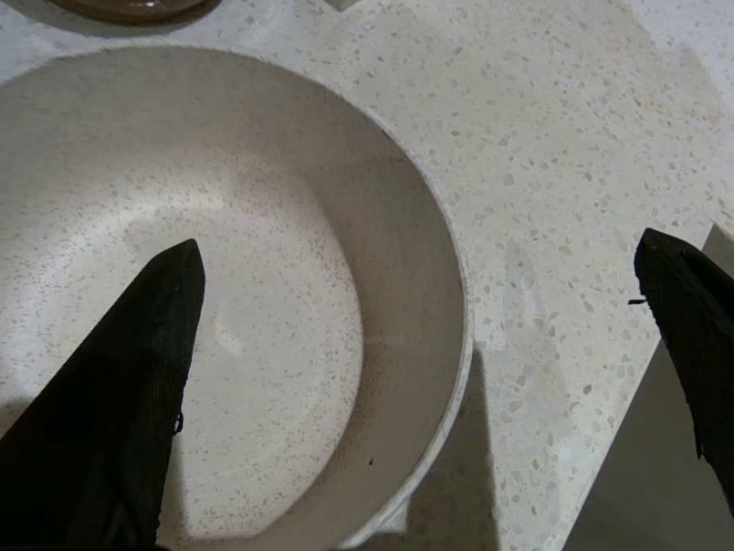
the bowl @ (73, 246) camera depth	6.8 inches
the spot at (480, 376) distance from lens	7.6 inches
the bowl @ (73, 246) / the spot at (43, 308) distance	0.8 inches
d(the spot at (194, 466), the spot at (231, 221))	2.9 inches
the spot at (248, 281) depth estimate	7.3 inches
